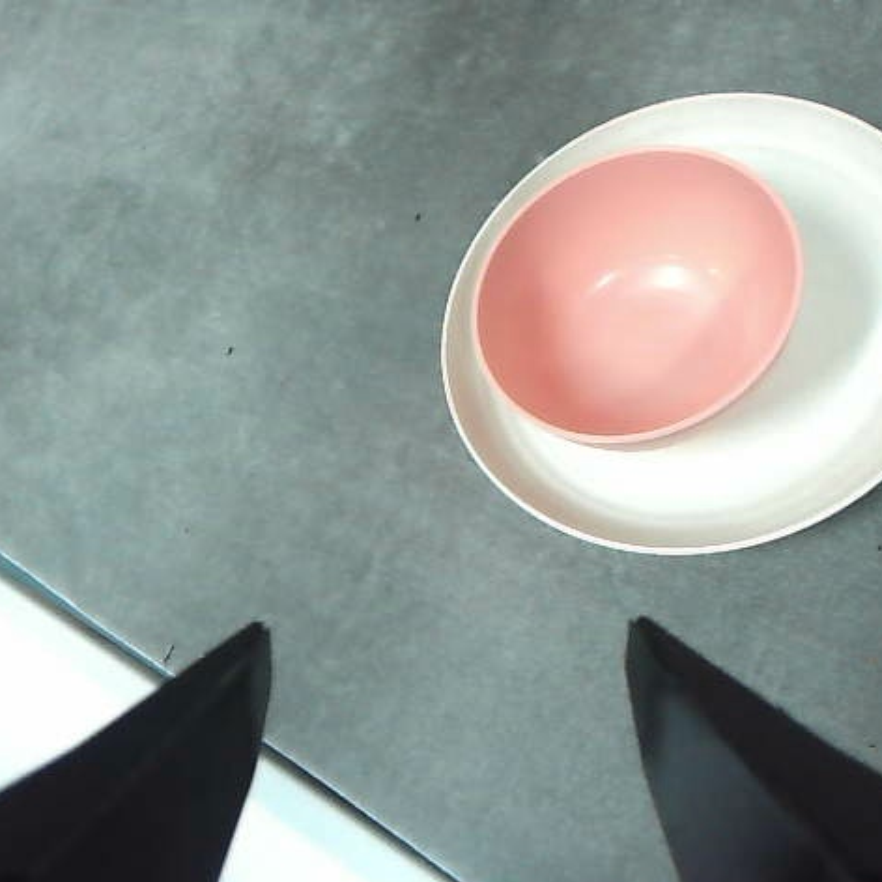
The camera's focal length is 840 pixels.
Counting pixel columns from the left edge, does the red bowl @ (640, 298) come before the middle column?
No

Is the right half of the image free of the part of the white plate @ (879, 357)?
No

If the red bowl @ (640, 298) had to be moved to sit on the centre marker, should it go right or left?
Left

